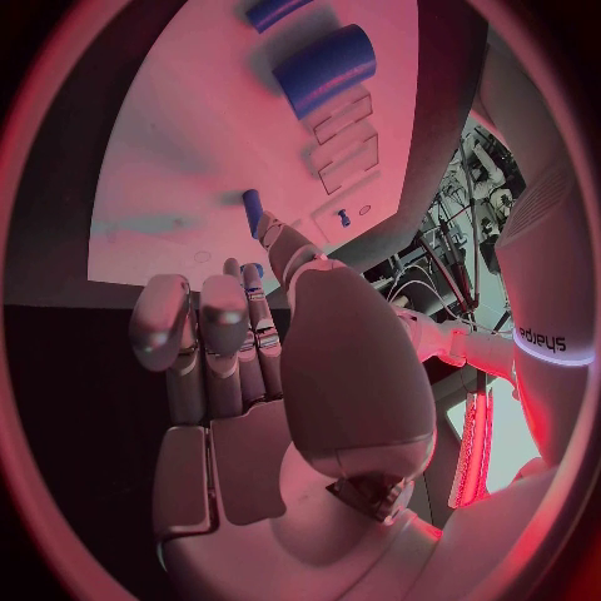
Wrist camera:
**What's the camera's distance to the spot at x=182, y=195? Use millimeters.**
120

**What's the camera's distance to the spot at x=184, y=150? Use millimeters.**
91

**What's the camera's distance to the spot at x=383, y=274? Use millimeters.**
1590

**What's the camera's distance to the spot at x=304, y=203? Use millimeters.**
203

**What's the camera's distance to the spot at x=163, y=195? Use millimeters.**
109

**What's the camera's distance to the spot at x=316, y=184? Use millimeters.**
181

